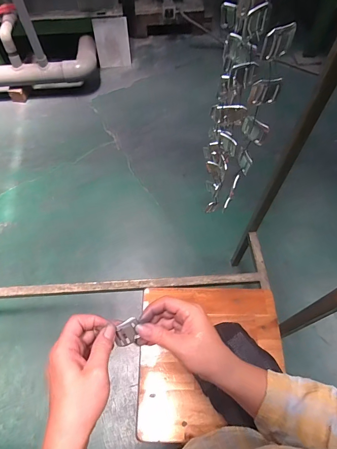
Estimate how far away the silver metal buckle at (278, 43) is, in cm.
29.0
